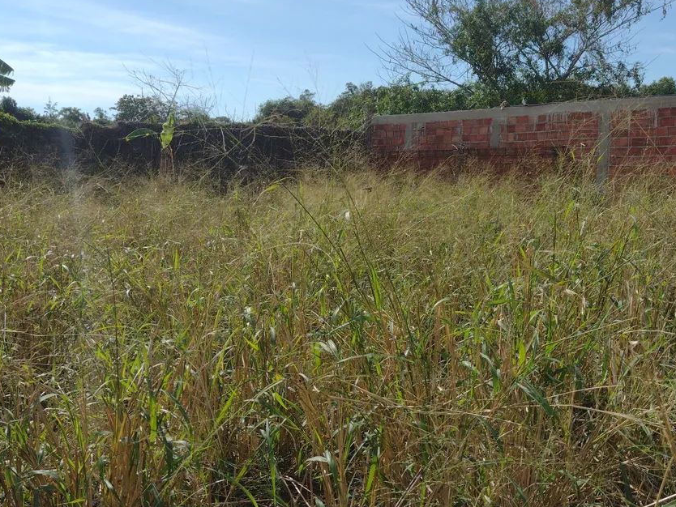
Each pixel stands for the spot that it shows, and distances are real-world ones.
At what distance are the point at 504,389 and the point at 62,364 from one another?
1347 millimetres

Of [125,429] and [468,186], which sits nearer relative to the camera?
[125,429]

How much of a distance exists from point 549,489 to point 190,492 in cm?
86

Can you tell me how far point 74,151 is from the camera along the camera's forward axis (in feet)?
30.7

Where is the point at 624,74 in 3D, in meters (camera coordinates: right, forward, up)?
(6.78, 15.81, 4.23)

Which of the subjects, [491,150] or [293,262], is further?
[491,150]

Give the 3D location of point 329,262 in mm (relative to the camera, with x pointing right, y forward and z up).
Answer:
(-30, 2675, -33)

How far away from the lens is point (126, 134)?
979cm

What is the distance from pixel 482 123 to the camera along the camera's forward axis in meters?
8.38

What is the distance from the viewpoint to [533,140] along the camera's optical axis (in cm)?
785

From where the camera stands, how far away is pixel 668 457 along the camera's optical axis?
1497mm

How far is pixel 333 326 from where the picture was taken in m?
2.20

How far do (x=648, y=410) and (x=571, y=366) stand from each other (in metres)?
0.30

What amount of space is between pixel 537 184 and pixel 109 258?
3.89m

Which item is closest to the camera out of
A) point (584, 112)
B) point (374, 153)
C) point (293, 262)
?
point (293, 262)

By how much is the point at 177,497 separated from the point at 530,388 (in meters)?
0.88

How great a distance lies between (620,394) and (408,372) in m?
0.55

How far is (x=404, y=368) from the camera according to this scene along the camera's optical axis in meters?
1.80

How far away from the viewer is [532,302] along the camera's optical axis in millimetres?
2095

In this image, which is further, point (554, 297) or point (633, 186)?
point (633, 186)

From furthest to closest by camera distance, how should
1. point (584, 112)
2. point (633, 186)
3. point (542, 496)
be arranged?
point (584, 112) → point (633, 186) → point (542, 496)

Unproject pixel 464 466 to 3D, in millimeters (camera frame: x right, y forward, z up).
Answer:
(271, 1452, -457)

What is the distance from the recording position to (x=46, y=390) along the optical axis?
86.4 inches
